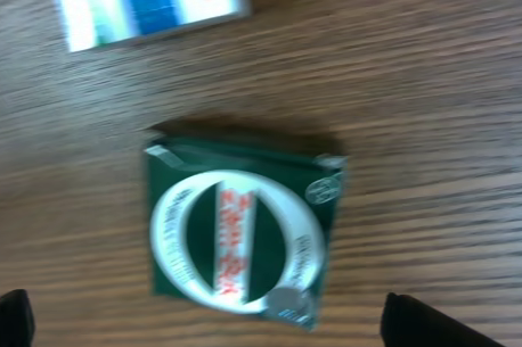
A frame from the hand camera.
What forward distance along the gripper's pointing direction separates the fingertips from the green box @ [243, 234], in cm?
2.7 centimeters
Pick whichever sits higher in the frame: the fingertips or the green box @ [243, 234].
the green box @ [243, 234]
